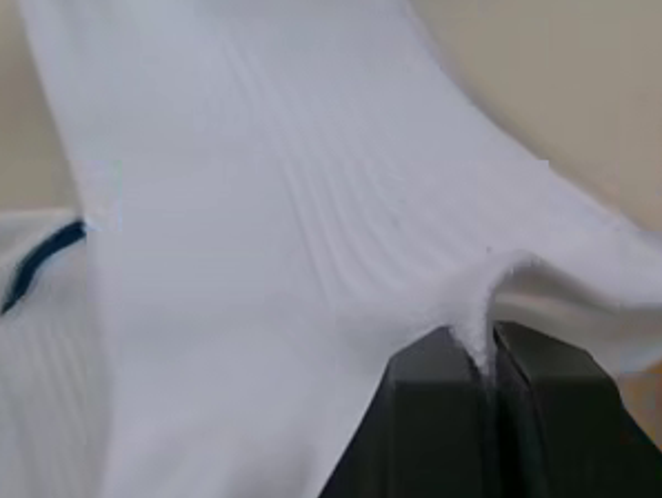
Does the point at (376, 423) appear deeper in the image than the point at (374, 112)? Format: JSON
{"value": false}
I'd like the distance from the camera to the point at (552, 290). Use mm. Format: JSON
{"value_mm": 102}
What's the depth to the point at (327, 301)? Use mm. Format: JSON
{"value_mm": 128}
